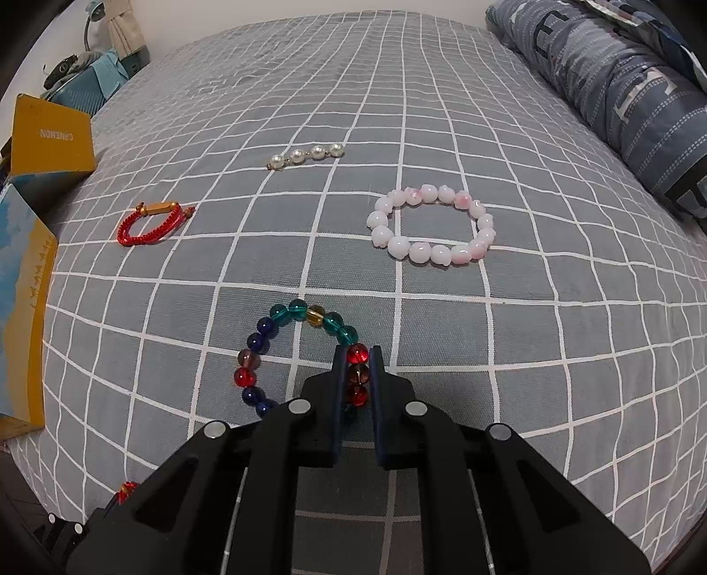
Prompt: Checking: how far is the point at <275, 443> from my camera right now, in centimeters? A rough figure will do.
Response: 6 cm

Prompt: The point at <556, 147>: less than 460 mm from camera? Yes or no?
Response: yes

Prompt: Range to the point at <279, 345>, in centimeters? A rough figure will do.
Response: 13 cm

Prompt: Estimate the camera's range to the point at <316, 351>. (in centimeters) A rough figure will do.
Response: 13 cm

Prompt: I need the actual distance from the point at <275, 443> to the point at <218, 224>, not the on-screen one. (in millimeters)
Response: 153 mm

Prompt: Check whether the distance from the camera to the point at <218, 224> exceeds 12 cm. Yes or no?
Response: yes

